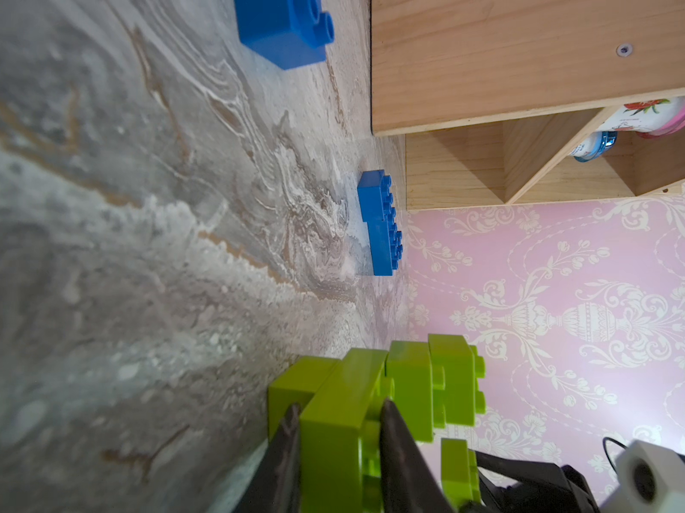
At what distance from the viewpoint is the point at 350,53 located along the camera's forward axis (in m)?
0.223

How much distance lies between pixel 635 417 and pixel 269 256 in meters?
0.867

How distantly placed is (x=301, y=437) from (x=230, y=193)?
0.071 metres

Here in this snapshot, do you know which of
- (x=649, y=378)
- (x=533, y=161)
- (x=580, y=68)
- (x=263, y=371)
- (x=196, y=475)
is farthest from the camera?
(x=649, y=378)

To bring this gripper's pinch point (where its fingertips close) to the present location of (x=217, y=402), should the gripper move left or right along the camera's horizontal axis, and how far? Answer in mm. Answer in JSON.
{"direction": "left", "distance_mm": 36}

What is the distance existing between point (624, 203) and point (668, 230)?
8.9cm

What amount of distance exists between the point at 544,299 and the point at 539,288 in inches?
1.01

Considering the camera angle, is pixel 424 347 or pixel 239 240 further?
pixel 424 347

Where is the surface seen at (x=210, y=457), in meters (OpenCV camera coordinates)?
(-0.037, 0.052, 0.081)

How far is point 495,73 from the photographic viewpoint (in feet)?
0.849

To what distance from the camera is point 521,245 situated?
68.0cm

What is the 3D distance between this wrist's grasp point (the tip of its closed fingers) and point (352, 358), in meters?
0.033

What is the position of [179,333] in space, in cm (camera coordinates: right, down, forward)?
(-4.0, 1.8, 7.1)

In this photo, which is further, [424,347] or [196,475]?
[424,347]

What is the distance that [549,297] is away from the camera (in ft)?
2.164

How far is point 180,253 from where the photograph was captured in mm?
72

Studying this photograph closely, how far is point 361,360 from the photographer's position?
4.93 inches

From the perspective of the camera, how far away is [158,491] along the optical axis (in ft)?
0.215

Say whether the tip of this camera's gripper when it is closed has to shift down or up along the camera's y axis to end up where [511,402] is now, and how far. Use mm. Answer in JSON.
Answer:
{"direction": "down", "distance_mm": 269}

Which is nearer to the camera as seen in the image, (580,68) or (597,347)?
(580,68)

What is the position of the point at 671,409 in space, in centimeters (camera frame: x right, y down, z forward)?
(66.5, 29.0, 58.8)

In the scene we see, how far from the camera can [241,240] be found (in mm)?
95

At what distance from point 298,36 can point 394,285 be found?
1.268 ft

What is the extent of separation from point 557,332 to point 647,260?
22.2 cm

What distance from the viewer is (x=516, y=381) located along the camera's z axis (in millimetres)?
675

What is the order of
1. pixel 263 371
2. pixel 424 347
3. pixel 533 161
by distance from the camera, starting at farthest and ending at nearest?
pixel 533 161
pixel 424 347
pixel 263 371

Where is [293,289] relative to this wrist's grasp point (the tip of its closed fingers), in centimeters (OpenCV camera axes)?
(-2.2, -3.5, 3.3)
